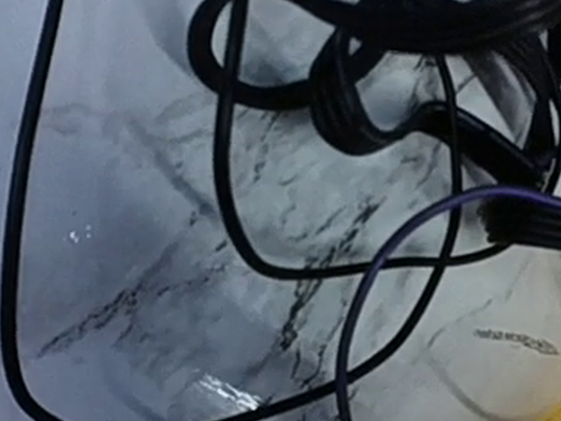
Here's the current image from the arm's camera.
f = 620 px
Operator: Find the distance between the spot at pixel <274, 4> and the camera.
Robot: 9.9 centimetres
Operator: Work out how far the spot at pixel <189, 261> is from the spot at pixel <436, 76>.
Robot: 5.5 centimetres
Operator: Now find how far the spot at pixel <254, 101> is from the spot at pixel <461, 294>.
Robot: 5.7 centimetres
Operator: What distance is the spot at pixel <436, 76> from the camera at?
Robot: 11.1 centimetres
Operator: Let me know the depth of the spot at pixel <189, 261>.
Robot: 9.9 centimetres
Operator: From where the camera stands, is the spot at pixel <461, 294> or the spot at pixel <254, 101> closer?
Robot: The spot at pixel <254, 101>
Operator: Tell me how far it is between the spot at pixel <27, 312> and the spot at pixel <187, 13>.
Robot: 5.2 centimetres
